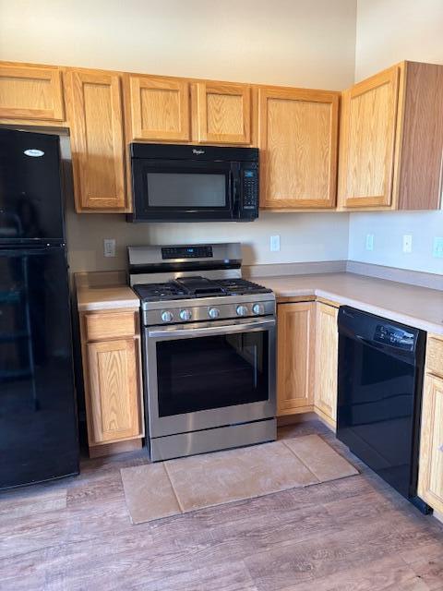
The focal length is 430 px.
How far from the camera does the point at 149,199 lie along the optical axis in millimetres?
2445

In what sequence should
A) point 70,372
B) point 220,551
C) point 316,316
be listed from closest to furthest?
point 220,551 → point 70,372 → point 316,316

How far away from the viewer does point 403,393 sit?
191 centimetres

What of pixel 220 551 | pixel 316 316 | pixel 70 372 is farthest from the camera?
pixel 316 316

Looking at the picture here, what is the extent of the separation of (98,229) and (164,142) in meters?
0.70

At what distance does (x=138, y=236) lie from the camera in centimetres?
284

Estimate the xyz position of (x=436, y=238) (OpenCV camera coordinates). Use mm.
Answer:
(1232, -326, 2490)

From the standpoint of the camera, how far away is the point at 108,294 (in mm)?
2461

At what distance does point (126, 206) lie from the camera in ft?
8.16

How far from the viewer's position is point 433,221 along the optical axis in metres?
2.50

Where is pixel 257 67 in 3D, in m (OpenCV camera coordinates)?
(0.24, -1.53, 2.93)

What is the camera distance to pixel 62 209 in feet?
6.55

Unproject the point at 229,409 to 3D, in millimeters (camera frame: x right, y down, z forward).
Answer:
(45, 656, 2496)

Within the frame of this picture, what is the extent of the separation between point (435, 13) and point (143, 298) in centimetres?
224

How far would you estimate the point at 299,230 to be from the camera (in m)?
3.20

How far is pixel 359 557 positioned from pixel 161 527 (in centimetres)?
83

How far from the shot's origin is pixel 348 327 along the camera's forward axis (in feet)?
7.45

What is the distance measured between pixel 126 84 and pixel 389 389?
2092mm

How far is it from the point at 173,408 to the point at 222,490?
1.66 ft

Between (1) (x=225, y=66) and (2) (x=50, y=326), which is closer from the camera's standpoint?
(2) (x=50, y=326)

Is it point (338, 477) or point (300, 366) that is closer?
point (338, 477)

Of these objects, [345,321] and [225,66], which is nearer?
[345,321]

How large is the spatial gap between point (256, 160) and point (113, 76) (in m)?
0.91
